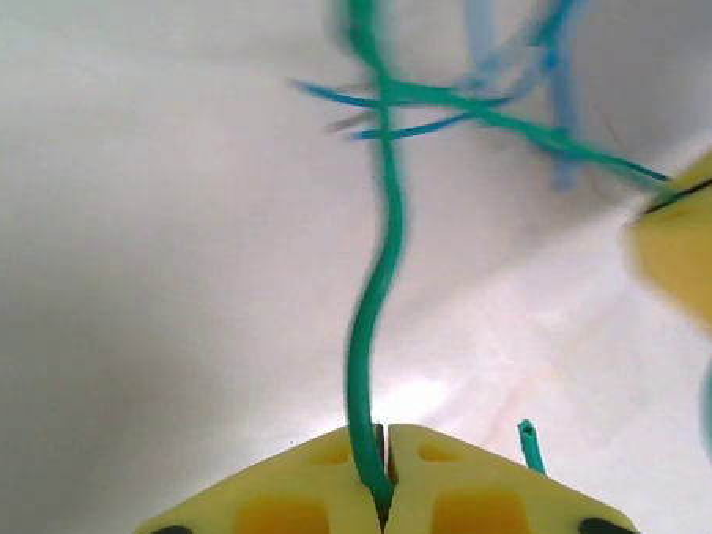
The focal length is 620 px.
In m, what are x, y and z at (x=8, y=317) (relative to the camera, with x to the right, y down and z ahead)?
(-0.061, 0.009, 0.112)

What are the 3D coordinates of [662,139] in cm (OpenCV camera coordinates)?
(10.3, -4.3, 20.2)

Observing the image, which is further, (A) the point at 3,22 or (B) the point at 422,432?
(A) the point at 3,22

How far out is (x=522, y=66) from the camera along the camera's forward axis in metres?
0.172

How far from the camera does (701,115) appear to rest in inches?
8.40

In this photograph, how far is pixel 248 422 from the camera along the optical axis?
0.434 ft

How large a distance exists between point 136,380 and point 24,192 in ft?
0.133

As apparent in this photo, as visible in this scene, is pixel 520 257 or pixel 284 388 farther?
pixel 520 257

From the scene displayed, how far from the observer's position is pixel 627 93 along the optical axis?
194 mm

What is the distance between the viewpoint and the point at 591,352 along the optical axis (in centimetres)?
18.2

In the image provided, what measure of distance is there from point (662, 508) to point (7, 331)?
19.0cm

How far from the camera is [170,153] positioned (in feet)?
0.412

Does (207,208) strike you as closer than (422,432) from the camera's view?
No

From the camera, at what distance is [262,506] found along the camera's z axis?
0.240ft

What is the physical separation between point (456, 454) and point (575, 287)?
0.112m

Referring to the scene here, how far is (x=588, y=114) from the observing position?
185 mm

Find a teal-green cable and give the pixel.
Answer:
(378, 274)

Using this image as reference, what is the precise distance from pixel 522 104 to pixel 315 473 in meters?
0.129
